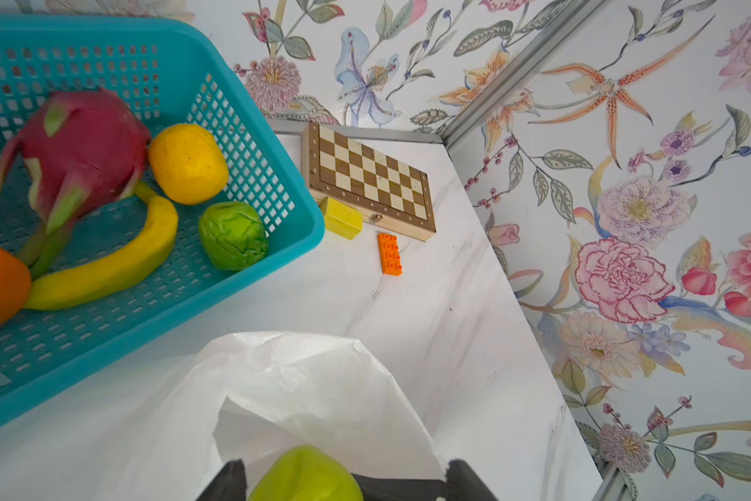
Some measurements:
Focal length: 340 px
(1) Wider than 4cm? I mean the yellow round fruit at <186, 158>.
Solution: Yep
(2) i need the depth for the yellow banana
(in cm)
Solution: About 29.4cm
